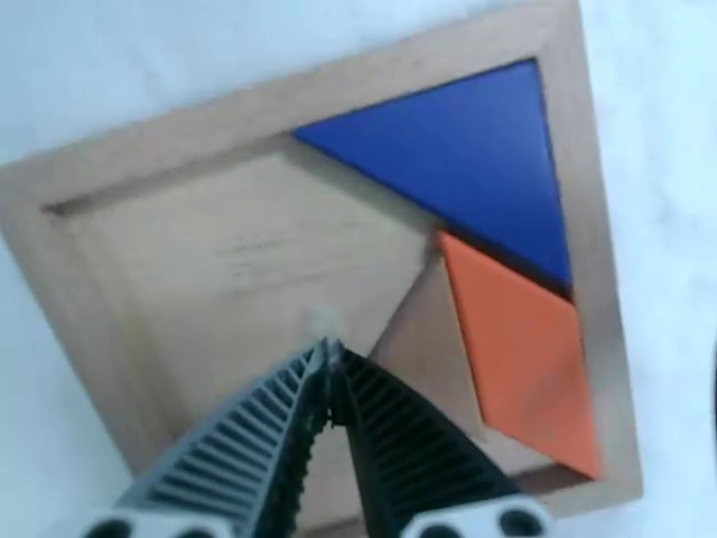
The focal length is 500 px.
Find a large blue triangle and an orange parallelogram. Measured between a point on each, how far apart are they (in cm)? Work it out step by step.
Large blue triangle: pixel (459, 156), depth ≈ 9.9 cm
Orange parallelogram: pixel (515, 349), depth ≈ 11.1 cm
Difference in the image plane ≈ 4.2 cm
Depth difference = 11.1 - 9.9 = 1.2 cm
Total distance = √(difference in the image plane² + depth difference²) = √(4.2² + 1.2²) = 4.4 cm
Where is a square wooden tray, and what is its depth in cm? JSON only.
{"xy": [280, 107], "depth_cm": 9.7}
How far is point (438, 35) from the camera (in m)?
0.094
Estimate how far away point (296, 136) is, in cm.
9.9
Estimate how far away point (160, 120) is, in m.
0.097
